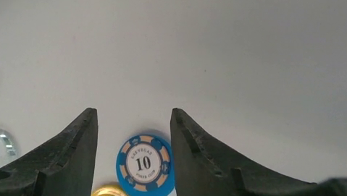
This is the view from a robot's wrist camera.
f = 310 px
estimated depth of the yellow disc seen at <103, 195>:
24.4 cm
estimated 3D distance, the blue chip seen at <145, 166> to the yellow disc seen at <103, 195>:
4.4 cm
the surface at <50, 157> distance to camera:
8.4 cm
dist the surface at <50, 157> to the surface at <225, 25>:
17.3 cm
